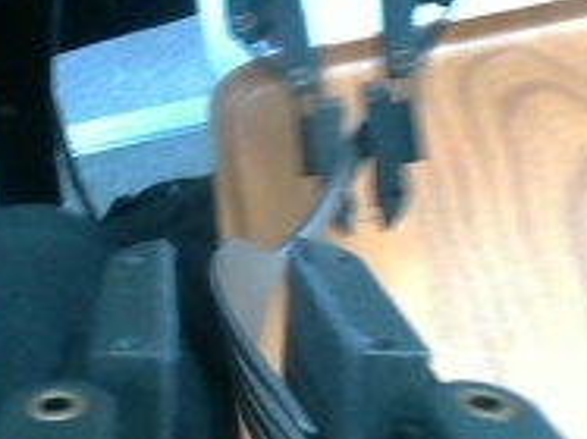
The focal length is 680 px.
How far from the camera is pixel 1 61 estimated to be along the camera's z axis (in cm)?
43.5

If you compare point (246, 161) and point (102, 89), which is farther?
point (102, 89)

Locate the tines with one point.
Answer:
[268,402]

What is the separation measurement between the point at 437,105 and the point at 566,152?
5.7cm

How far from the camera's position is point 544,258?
0.261 m

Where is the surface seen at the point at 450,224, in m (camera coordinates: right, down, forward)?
(0.058, 0.002, 0.275)

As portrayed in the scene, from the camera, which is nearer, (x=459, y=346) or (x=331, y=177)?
(x=331, y=177)

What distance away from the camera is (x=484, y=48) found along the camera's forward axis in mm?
345

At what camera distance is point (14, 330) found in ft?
0.757

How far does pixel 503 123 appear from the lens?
1.016 feet

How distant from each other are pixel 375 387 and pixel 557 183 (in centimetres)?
22.7

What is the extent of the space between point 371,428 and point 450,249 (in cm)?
19.4

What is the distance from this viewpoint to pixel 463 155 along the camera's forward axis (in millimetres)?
299

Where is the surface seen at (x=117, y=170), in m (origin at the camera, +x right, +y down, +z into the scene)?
(-0.431, -0.120, 1.636)

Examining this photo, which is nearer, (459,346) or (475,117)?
(459,346)

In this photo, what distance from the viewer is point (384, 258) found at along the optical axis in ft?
0.874

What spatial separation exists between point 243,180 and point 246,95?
5.7 cm

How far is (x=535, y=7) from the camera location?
350mm
